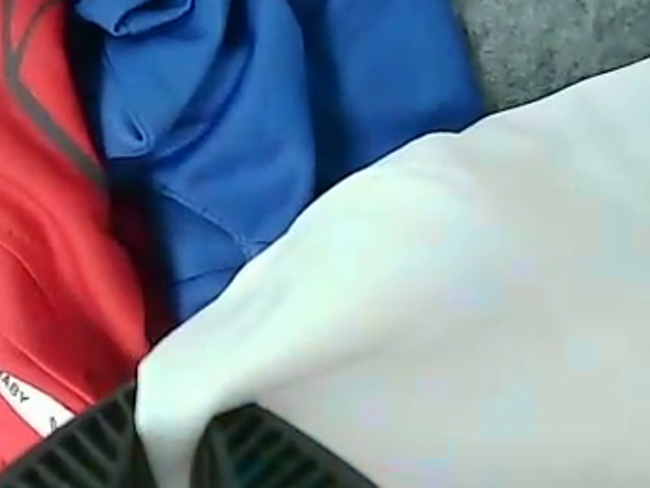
Operator: Which has the lower depth value, pixel 349,125 or pixel 464,387?
Robot: Pixel 464,387.
Operator: Camera distance of pixel 238,357?
Robot: About 13.0 centimeters.
Operator: How far is pixel 537,402 from where the picture was taken?
Robot: About 16.9 centimeters.
Operator: Could you tell me how far apart pixel 464,68 and pixel 112,106 really are?
Robot: About 10.0 centimeters.
Operator: Find which of pixel 464,68 and pixel 14,449 lies farther from the camera.
Robot: Pixel 464,68.
